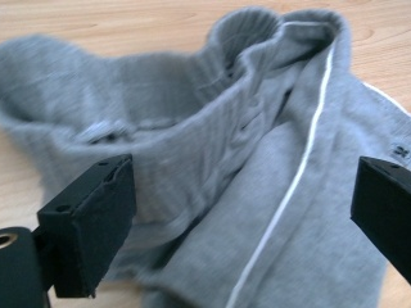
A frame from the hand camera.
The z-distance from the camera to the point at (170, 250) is 15 centimeters.
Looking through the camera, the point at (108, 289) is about 14 centimeters away.
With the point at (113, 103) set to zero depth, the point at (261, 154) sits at -3 centimeters.
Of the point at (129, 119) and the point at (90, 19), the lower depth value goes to the point at (129, 119).
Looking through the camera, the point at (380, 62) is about 27 centimeters away.
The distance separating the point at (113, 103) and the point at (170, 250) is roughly 11 centimeters.
